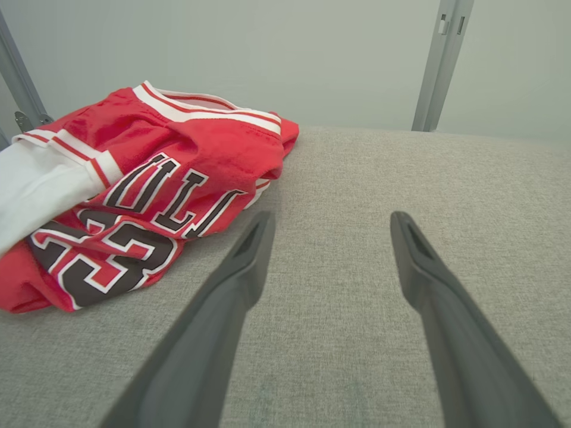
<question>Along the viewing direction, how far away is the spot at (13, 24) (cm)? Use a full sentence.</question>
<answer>Seen from the camera, the spot at (13, 24) lies at a depth of 67.9 centimetres.</answer>
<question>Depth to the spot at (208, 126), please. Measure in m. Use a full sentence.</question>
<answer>From the viewpoint of this photo, the spot at (208, 126) is 0.211 metres away.</answer>
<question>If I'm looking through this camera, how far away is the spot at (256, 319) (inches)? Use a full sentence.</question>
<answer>The distance from the camera to the spot at (256, 319) is 7.6 inches.</answer>
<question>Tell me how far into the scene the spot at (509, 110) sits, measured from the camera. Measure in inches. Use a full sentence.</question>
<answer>From where the picture was taken, the spot at (509, 110) is about 25.2 inches away.</answer>
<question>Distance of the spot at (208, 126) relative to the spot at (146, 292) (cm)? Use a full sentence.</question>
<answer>The spot at (208, 126) lies at a distance from the spot at (146, 292) of about 12.3 centimetres.</answer>
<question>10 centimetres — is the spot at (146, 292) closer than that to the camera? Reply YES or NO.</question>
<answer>NO</answer>
